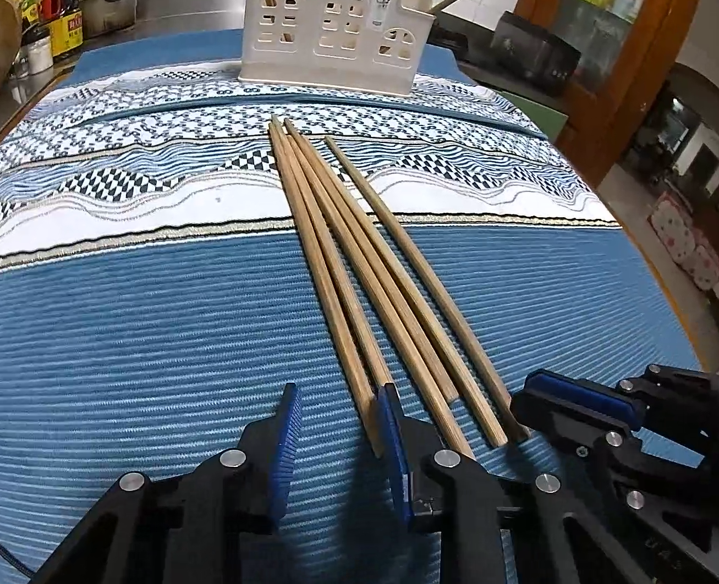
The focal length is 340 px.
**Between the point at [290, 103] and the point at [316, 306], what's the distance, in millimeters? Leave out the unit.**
222

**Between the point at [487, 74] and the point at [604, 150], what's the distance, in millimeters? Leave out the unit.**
645

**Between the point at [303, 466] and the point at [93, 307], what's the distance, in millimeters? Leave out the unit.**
121

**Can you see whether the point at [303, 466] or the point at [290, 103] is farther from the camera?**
point at [290, 103]

